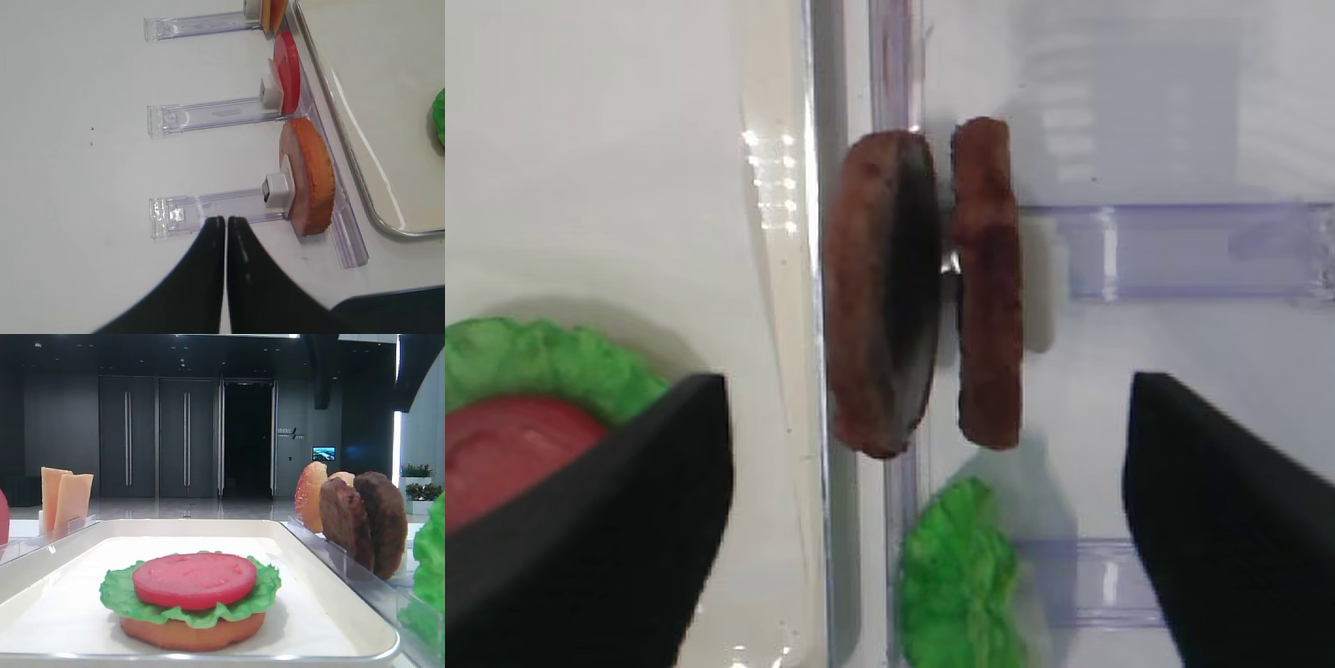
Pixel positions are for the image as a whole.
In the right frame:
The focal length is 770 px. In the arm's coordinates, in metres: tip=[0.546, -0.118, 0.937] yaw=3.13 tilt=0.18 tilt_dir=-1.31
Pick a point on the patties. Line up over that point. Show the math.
Patties: pixel (893, 292)
Spot straight below the gripper: (943, 267)
Gap right in the image ~ -0.011 m
Gap up in the image ~ 0.003 m
Image right, in the arm's axes = (cos(yaw), sin(yaw)) = (cos(3.13), sin(3.13)) = (-1.000, 0.012)
Image up, in the arm's axes = (-sin(yaw), cos(yaw)) = (-0.012, -1.000)
Move = gap right * image right + gap up * image up = -0.011 * (-1.000, 0.012) + 0.003 * (-0.012, -1.000) = (0.011, -0.003) m
New position = tip + move = (0.546, -0.118) + (0.011, -0.003) = (0.557, -0.121) m
Length of the move = sqrt(0.011**2 + (-0.003)**2) = 0.011 m
Already lined up (within 0.02 m)? 0.011 < 0.02, so yes
